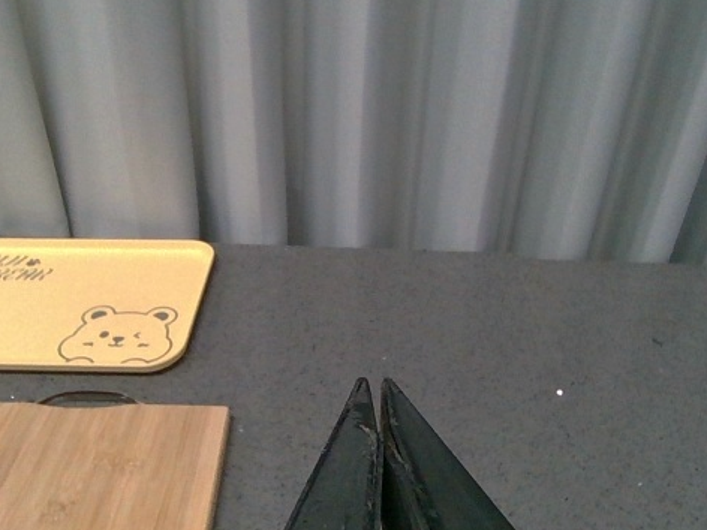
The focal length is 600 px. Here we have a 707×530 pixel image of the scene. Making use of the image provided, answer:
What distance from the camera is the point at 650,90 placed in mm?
665

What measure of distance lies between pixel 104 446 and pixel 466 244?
0.471m

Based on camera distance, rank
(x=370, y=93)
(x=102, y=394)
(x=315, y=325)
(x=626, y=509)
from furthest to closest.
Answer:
(x=370, y=93)
(x=315, y=325)
(x=102, y=394)
(x=626, y=509)

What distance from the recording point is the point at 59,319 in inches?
22.79

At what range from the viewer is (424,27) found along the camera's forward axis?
64.0cm

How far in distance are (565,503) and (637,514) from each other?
47 mm

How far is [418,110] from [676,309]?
346mm

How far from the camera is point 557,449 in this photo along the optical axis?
0.466m

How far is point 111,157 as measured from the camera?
0.662 meters

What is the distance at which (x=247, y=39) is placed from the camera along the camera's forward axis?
60.3cm

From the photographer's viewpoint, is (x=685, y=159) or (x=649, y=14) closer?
(x=649, y=14)

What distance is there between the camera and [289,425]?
47.3 centimetres

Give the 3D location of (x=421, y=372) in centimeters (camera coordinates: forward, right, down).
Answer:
(53.7, 6.0, 9.5)

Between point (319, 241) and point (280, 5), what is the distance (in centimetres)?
28.4

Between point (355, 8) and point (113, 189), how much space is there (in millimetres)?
344

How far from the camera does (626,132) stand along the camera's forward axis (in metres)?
0.685

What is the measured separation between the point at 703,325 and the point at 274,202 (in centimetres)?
47.3

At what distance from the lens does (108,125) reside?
2.096 feet

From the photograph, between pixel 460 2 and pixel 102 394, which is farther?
pixel 460 2

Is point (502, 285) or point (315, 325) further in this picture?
point (502, 285)

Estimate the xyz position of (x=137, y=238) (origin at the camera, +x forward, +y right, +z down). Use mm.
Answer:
(718, -267, -32)

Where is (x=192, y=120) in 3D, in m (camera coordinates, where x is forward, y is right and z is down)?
(0.680, -0.188, -0.168)

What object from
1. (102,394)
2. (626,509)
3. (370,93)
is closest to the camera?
(626,509)
